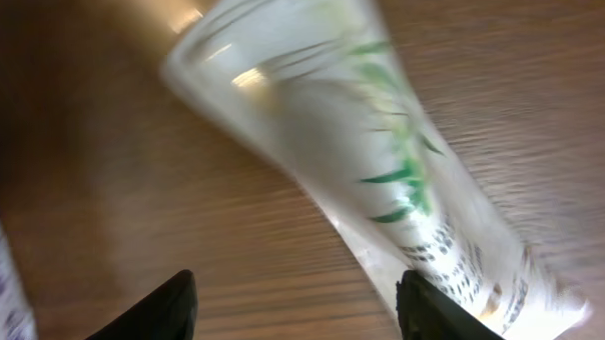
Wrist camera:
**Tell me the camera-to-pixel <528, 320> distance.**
14.5 centimetres

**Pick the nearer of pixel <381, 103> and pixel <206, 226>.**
pixel <381, 103>

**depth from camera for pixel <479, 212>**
13.0 centimetres

